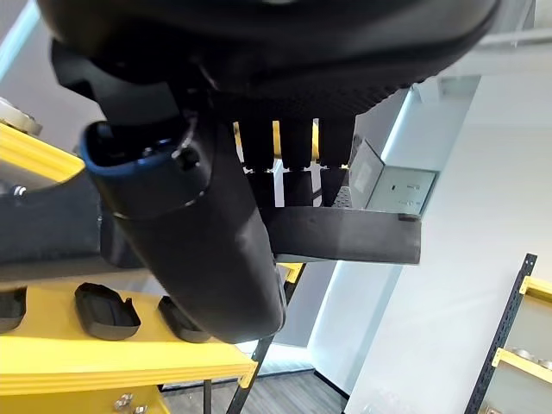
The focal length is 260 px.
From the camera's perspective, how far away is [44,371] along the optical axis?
18.48 inches

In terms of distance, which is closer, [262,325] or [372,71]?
[372,71]

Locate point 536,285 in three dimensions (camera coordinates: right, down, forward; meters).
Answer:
(1.228, 0.335, 1.224)

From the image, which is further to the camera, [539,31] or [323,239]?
[539,31]

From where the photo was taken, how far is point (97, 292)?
30.73 inches

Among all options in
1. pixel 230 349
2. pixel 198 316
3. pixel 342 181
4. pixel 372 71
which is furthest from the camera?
pixel 230 349

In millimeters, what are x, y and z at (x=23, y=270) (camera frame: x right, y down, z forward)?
(-86, 19, 89)

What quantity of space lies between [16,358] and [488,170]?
2256 millimetres

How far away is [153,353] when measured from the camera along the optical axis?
663 mm

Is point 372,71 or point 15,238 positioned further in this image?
point 15,238

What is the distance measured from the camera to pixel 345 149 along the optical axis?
11.9 cm

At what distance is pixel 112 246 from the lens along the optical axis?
0.266 ft

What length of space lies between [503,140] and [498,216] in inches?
21.07

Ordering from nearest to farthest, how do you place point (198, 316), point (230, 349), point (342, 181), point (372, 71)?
point (372, 71) < point (198, 316) < point (342, 181) < point (230, 349)

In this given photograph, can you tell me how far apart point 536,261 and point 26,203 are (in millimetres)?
1888

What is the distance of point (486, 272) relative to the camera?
4.748ft

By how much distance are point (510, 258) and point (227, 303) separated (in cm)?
185.2

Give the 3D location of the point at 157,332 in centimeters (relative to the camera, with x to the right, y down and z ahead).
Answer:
(-34.8, 34.4, 76.4)

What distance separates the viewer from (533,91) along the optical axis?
164.7 cm

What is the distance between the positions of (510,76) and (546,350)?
1.737 m

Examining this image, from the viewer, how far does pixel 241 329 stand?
0.083m

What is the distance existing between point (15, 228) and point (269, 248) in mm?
91

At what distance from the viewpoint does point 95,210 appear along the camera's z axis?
0.083m
